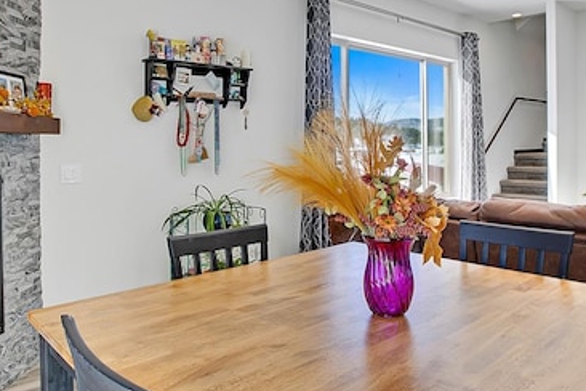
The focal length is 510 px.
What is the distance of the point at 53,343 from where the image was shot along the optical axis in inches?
52.1

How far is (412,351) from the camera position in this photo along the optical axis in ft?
4.13

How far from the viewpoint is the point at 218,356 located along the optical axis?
4.08ft

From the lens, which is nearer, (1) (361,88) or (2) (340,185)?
(2) (340,185)

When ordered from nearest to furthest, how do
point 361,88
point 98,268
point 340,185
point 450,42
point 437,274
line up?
1. point 340,185
2. point 437,274
3. point 98,268
4. point 361,88
5. point 450,42

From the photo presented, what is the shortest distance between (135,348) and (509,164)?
22.3ft

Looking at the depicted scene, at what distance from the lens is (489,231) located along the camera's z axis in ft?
7.02

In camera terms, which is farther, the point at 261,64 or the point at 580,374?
the point at 261,64

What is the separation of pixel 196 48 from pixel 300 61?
1061 millimetres

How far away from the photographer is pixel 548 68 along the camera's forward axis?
19.1 ft

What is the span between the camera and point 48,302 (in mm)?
3122

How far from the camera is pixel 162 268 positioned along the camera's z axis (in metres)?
3.66

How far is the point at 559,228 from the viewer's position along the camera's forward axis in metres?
2.90

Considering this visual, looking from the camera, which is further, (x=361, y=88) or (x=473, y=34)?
(x=473, y=34)

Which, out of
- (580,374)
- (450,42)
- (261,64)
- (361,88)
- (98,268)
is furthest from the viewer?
(450,42)

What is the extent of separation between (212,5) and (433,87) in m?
3.33

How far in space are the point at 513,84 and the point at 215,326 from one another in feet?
22.7

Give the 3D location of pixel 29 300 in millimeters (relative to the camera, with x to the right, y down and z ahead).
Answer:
(-1453, 570, 2991)

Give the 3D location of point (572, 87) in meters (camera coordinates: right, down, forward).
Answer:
(3.46, -1.34, 6.11)

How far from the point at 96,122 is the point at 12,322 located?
1.22m

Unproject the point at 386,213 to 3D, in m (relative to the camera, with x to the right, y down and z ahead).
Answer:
(0.26, 0.05, 1.40)

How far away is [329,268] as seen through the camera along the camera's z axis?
6.76 ft

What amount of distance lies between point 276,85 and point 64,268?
6.85 ft
